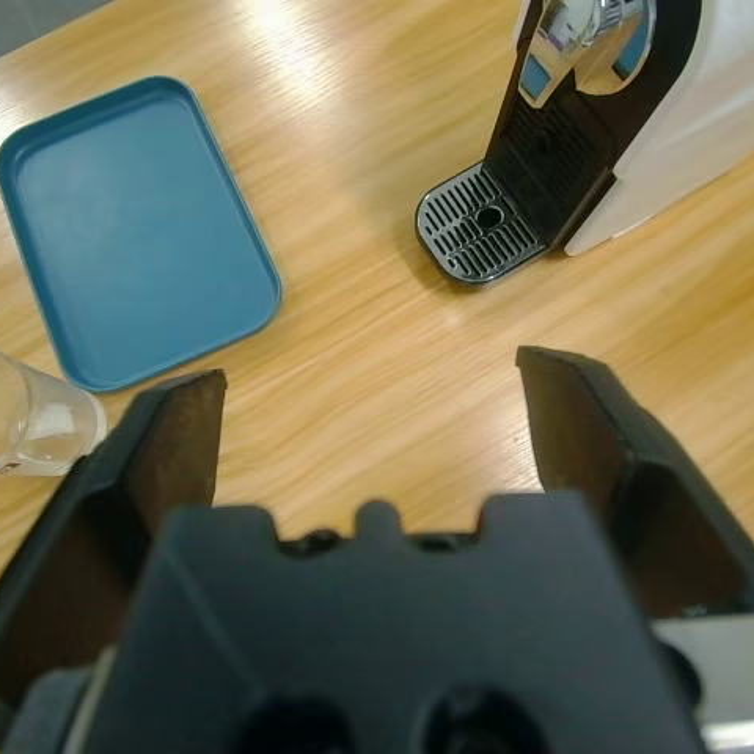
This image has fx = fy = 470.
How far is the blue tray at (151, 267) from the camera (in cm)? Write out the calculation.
Physical size ≈ 17.2 cm
Edges: (29, 275), (238, 189)
Apparent size = √((238 - 29)² + (275 - 189)²) = 226 px
Distance from the camera = focal length × physical size / apparent size = 470 × 17.2 / 226 = 35.8 cm
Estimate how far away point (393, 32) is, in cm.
40.0
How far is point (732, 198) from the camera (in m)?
0.37
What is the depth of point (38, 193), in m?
0.37
